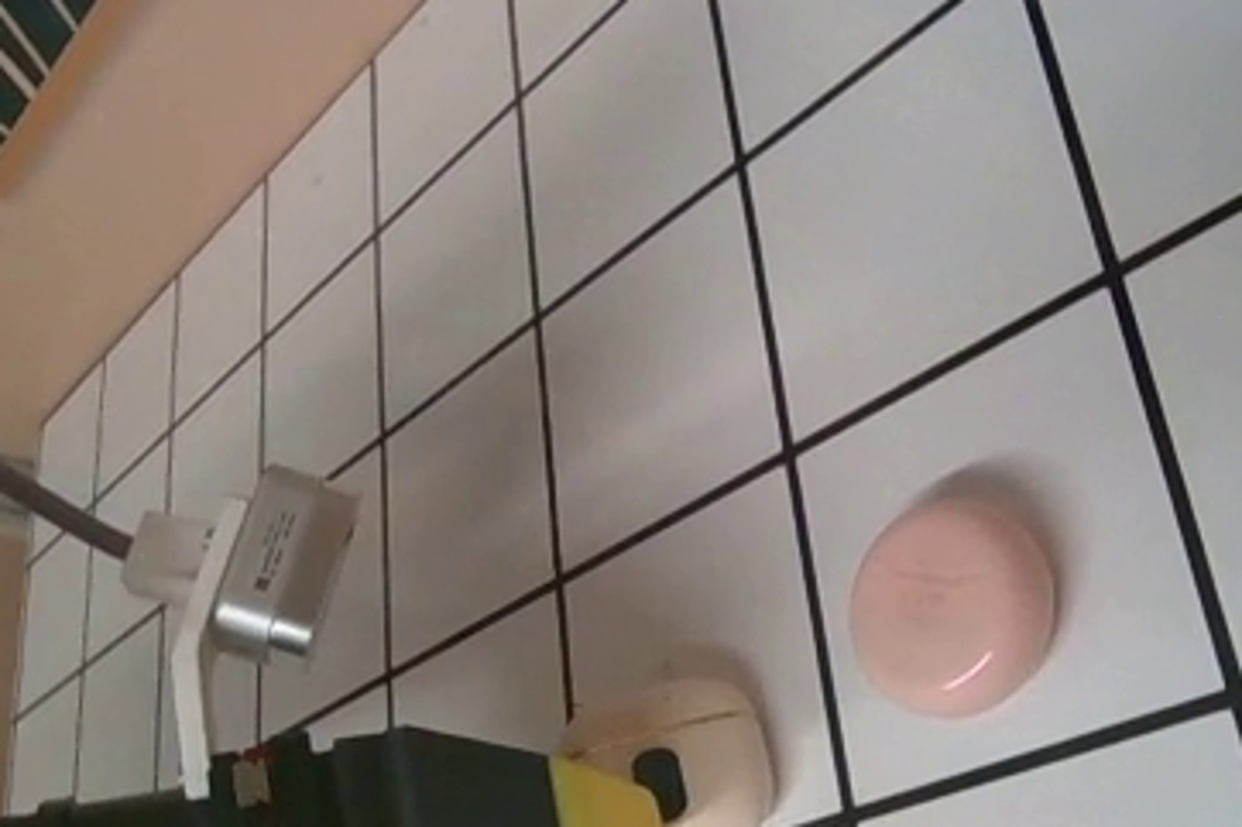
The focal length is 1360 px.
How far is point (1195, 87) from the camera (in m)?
0.300
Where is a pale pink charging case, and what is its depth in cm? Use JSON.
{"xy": [952, 595], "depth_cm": 29.6}
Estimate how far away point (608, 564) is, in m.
0.418
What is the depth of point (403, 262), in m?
0.557
